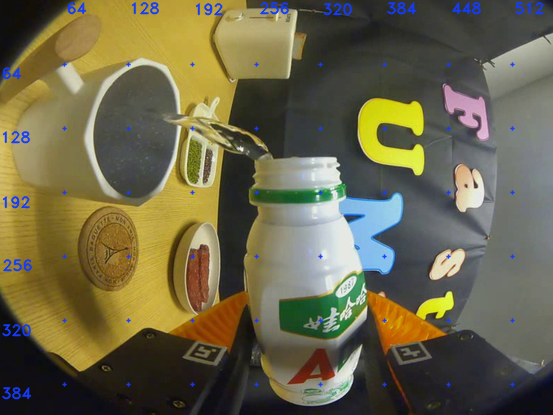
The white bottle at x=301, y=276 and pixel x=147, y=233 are 23.7 centimetres apart.
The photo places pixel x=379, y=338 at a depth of 7.6 centimetres.
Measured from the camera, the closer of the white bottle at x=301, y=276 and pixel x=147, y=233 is the white bottle at x=301, y=276.
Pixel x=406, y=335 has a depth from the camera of 7.3 centimetres.
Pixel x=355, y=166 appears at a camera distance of 63.2 centimetres.
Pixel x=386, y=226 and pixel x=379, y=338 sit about 64.6 centimetres from each other.
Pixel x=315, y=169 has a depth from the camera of 8.1 centimetres.
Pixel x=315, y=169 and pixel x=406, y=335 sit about 9.0 centimetres from each other.
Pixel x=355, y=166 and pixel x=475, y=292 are 87.5 centimetres apart.
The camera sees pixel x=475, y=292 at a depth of 67.6 centimetres.
